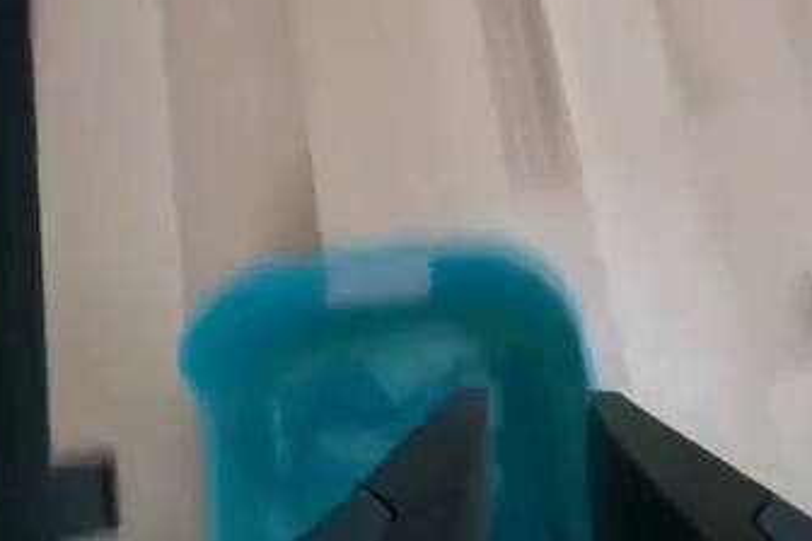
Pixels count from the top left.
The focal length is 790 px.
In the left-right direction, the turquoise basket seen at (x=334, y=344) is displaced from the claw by 54 millimeters to the left.
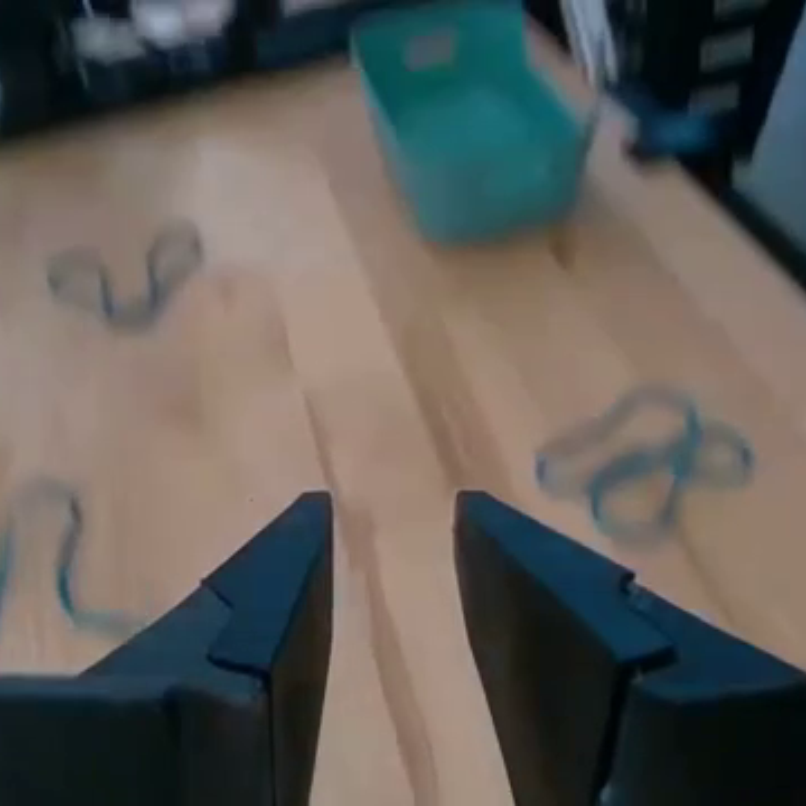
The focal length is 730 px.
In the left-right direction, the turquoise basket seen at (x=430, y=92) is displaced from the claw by 52 millimeters to the right.
